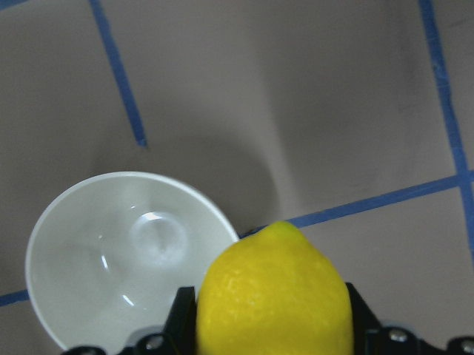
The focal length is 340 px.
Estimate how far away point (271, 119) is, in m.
0.278
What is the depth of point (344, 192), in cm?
28.5
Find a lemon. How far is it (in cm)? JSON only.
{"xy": [274, 297], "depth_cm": 11.5}
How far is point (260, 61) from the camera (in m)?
0.270
